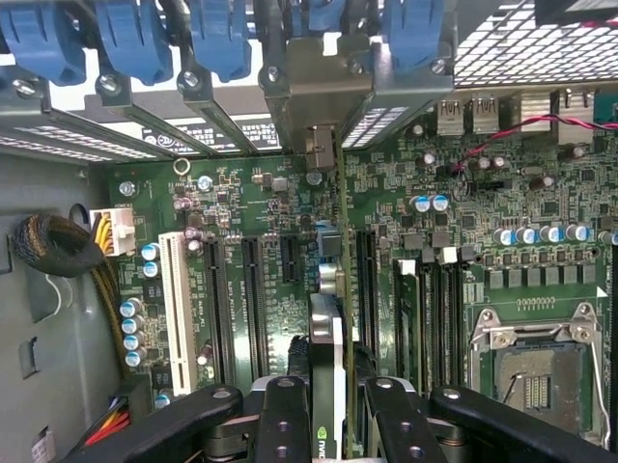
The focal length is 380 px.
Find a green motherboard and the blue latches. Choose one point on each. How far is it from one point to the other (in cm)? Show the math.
Green motherboard: pixel (271, 194), depth: about 20.4 cm
Blue latches: pixel (135, 40), depth: about 7.9 cm
Difference in the image plane: about 2.5 cm
Depth difference = 20.4 - 7.9 = 12.5 cm
Distance = sqrt(difference in the image plane^2 + depth difference^2) = sqrt(2.5^2 + 12.5^2) = 12.7 cm
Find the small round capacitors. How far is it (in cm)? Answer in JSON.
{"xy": [441, 203], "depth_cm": 19.9}
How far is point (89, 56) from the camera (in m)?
0.090
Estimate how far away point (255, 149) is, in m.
0.191
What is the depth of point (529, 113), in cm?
17.6
